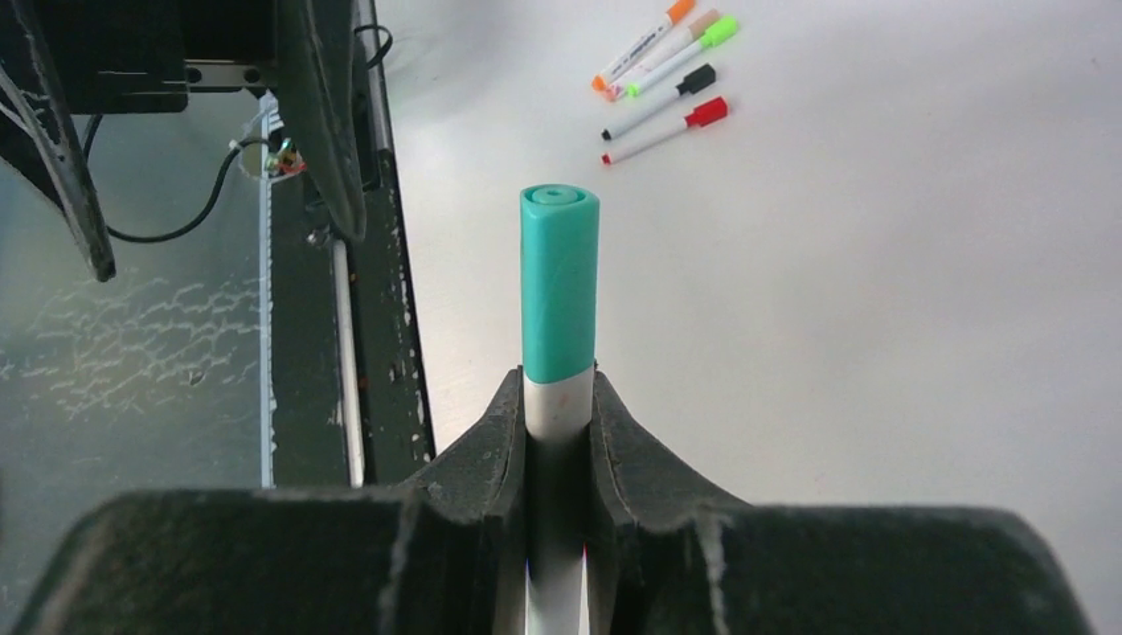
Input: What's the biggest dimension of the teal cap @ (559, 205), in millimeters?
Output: 32 millimeters
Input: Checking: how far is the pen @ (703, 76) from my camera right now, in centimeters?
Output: 46 centimeters
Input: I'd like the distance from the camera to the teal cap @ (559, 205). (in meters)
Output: 0.09 meters
